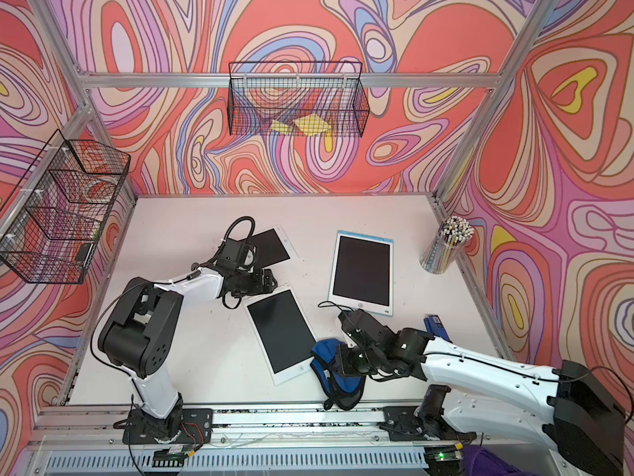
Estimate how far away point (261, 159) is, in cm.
115.2
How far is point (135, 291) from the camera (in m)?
0.505
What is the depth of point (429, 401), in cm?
68.8
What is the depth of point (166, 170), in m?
1.179
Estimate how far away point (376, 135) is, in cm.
108.8
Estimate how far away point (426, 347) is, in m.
0.573
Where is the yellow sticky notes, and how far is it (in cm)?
(309, 124), 92.7 cm
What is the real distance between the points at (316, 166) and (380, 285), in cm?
47.7
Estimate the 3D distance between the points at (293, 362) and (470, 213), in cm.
77.6
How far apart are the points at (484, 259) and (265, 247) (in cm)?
69.7
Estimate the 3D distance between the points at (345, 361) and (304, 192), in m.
0.698
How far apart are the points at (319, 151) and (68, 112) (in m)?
0.773
